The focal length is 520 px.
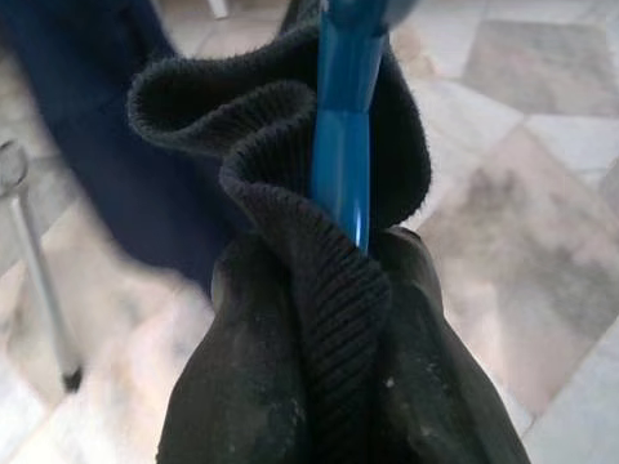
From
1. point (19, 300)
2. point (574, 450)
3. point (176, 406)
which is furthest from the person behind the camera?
point (19, 300)

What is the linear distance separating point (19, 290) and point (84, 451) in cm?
34.8

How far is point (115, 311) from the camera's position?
34.46 inches

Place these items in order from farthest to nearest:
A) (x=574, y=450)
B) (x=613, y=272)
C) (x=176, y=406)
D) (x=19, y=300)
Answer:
(x=19, y=300) → (x=613, y=272) → (x=574, y=450) → (x=176, y=406)

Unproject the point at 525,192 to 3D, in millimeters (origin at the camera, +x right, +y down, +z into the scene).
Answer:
(360, -65, 887)

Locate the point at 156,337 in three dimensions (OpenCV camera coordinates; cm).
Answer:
(-25.4, 17.5, 83.9)

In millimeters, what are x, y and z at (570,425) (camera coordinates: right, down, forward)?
(342, 255, 692)

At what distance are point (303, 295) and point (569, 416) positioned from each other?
760 mm

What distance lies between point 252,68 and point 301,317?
0.147 feet

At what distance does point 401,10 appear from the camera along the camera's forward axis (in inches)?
2.55

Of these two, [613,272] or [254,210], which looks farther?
[613,272]

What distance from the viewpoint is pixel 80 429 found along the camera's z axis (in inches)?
30.58

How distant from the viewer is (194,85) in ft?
0.284

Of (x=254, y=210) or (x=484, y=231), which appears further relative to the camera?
(x=484, y=231)

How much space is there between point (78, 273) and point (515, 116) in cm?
85.7

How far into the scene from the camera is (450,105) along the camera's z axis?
1.007 metres

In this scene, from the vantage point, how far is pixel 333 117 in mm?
72

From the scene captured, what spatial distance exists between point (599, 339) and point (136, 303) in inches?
28.40

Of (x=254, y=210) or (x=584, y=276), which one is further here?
(x=584, y=276)

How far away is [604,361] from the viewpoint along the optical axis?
0.729m

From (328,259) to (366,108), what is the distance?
0.94 inches

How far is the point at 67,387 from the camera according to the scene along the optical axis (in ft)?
2.635

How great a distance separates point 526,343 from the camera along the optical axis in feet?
2.481
